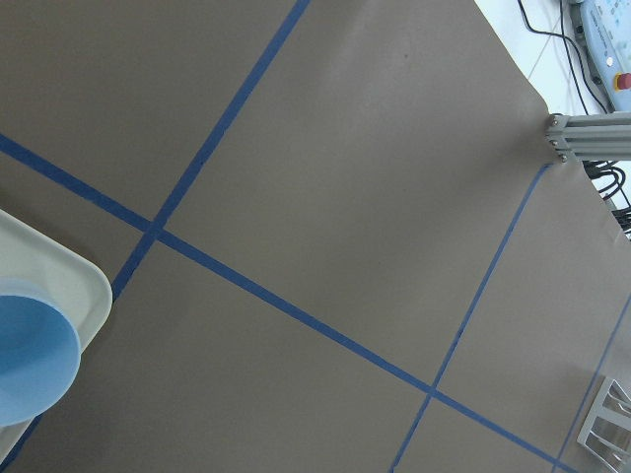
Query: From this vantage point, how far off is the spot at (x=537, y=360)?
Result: 70 centimeters
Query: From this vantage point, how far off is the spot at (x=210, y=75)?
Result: 37 centimeters
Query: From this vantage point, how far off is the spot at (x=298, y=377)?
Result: 46 centimeters
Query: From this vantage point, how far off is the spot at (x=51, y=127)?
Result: 32 centimeters
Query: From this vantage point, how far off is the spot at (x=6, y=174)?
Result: 31 centimeters
